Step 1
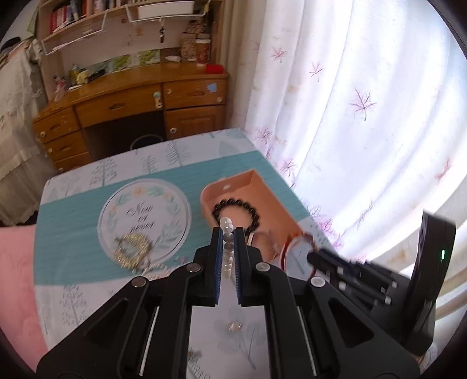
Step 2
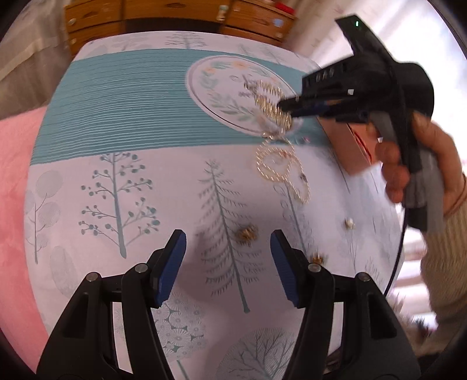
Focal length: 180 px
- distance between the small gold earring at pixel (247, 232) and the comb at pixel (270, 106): 19.9 centimetres
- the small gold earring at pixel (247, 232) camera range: 16.2 centimetres
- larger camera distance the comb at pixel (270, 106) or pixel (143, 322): the comb at pixel (270, 106)
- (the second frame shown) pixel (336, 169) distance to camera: 25.7 centimetres
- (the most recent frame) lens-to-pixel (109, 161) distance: 15.8 centimetres
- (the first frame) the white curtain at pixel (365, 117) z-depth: 27.4 centimetres
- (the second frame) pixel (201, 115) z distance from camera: 21.3 centimetres
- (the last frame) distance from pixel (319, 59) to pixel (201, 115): 69.5 centimetres
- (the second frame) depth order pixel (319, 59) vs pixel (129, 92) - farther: pixel (319, 59)
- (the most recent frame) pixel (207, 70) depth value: 25.5 centimetres
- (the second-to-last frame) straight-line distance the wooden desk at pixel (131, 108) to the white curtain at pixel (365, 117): 95.9 centimetres
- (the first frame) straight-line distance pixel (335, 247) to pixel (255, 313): 30.4 centimetres
